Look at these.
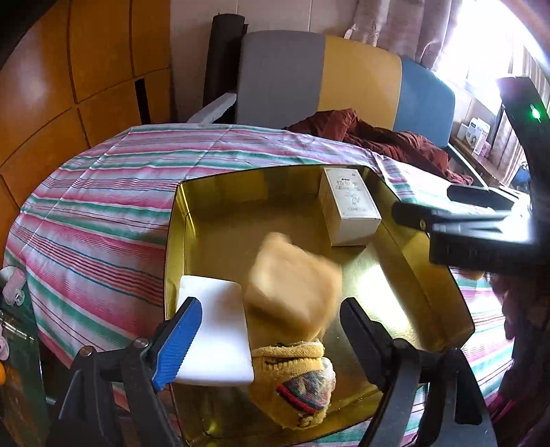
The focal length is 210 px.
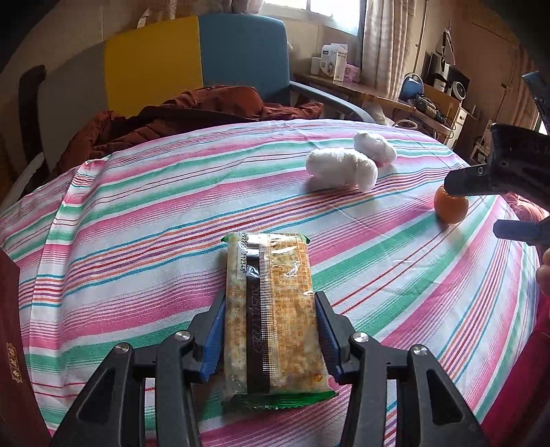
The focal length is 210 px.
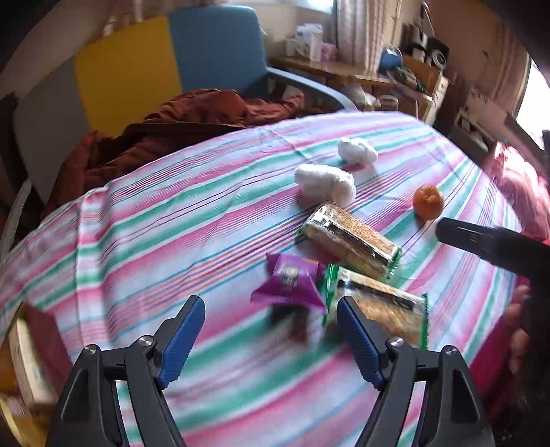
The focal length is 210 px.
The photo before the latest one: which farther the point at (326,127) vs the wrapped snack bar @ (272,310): the point at (326,127)
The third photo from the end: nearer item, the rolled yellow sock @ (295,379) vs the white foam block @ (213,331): the rolled yellow sock
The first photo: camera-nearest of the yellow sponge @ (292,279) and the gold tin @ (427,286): the yellow sponge
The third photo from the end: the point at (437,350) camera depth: 6.1 in
